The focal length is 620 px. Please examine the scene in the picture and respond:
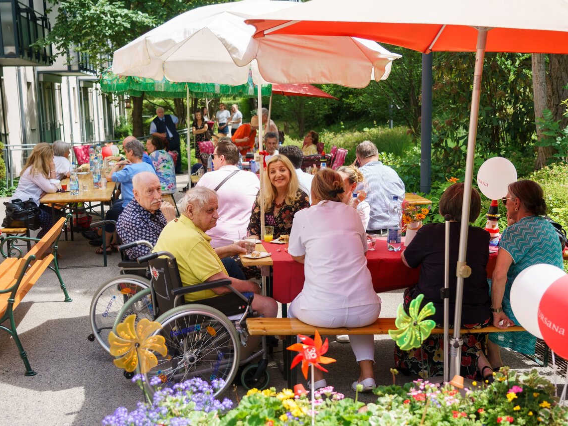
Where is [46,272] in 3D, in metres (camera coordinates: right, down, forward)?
(-2.70, 0.68, 7.11)

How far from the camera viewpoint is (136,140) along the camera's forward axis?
8066mm

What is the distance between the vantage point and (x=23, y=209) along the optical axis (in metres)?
7.13

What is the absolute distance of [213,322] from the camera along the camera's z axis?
3917mm

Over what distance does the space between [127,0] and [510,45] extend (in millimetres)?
13723

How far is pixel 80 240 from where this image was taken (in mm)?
8657

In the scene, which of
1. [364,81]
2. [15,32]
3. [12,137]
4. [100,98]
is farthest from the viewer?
[100,98]

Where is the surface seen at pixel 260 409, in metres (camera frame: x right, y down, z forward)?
(-0.09, 0.77, 2.46)

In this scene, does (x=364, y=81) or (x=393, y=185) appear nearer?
(x=364, y=81)

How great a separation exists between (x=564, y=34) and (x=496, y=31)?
49 cm

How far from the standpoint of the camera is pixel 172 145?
15462mm

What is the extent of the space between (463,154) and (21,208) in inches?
248

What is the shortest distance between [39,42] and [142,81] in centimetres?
642

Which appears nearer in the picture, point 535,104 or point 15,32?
point 535,104

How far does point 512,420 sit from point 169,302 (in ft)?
7.20

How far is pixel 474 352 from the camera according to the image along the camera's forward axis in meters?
4.13

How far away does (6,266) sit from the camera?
17.9ft

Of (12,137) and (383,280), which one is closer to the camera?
(383,280)

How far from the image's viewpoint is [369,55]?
5.11 metres

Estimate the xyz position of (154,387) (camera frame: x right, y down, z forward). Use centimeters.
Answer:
(-78, 106, 379)

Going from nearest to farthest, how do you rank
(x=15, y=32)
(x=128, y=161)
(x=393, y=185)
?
(x=393, y=185)
(x=128, y=161)
(x=15, y=32)

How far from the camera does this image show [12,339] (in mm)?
5096

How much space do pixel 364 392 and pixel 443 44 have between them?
2486 mm
